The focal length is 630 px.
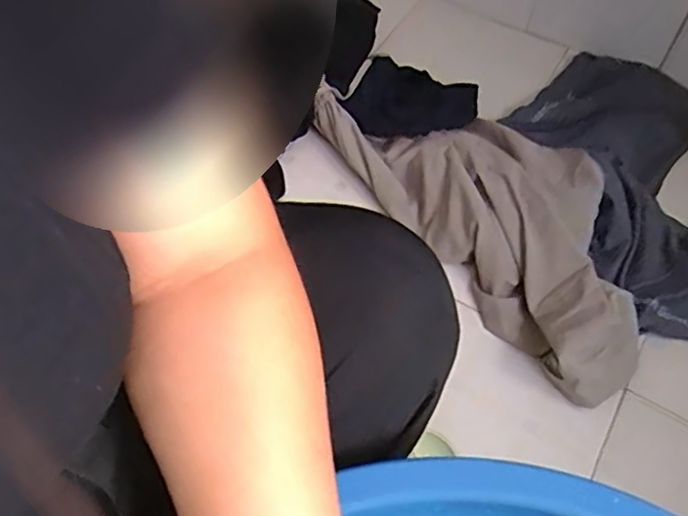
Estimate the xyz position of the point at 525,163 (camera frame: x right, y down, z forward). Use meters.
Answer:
(0.264, -0.137, 0.918)

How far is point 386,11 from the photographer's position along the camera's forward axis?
1393 millimetres

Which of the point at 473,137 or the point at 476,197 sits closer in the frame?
the point at 476,197

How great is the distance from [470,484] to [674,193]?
109.6 centimetres

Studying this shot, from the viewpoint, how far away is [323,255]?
0.401m

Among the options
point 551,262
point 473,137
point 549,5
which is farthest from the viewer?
point 549,5

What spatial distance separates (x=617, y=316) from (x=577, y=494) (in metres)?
0.509

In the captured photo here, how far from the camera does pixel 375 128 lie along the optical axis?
1.006 m

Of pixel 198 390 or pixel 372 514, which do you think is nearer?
pixel 198 390

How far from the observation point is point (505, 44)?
1.243m

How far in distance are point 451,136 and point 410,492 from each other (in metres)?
0.717

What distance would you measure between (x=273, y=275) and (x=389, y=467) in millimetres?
130

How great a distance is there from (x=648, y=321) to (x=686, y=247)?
13.3cm

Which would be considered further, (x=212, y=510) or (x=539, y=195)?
(x=539, y=195)

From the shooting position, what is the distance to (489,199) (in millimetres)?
898

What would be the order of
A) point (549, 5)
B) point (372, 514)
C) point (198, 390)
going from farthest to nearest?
point (549, 5) → point (372, 514) → point (198, 390)

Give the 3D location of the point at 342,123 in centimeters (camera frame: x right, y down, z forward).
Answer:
(-0.2, -21.5, 100.8)

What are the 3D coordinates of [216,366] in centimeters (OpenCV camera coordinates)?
(-5.6, 4.8, 27.8)

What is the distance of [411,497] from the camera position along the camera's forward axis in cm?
35.0

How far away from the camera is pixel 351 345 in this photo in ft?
1.318

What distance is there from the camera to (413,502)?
351 millimetres

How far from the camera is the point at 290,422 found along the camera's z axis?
0.290 meters

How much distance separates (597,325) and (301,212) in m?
0.546
